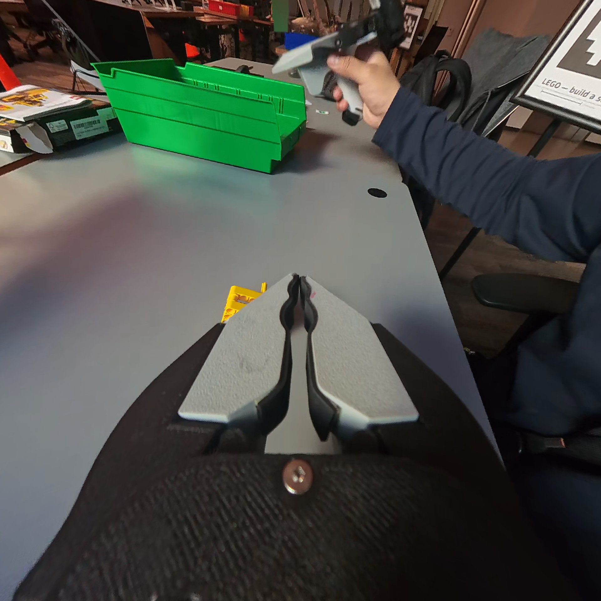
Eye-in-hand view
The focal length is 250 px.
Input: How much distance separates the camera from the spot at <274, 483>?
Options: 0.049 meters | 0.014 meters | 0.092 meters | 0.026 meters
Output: 0.049 meters
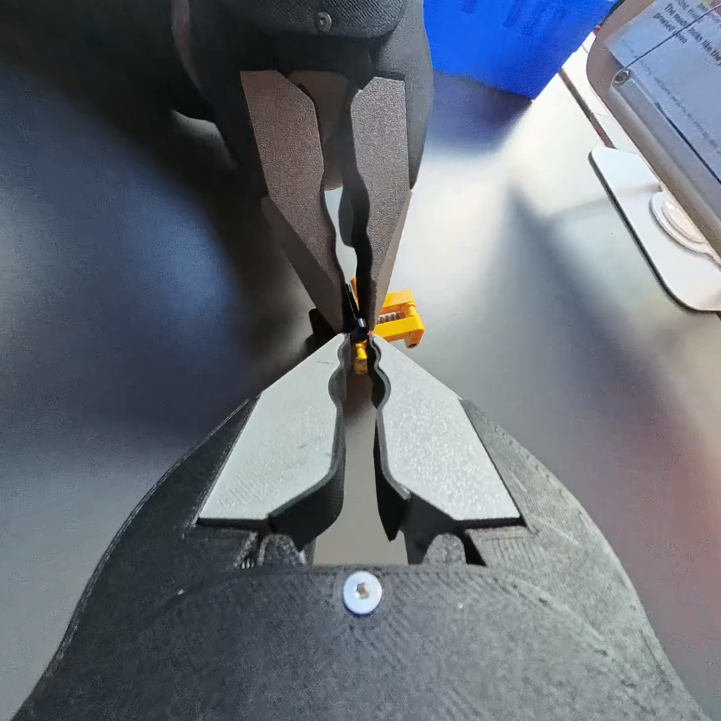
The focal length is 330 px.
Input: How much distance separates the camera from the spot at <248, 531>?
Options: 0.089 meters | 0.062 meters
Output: 0.062 meters
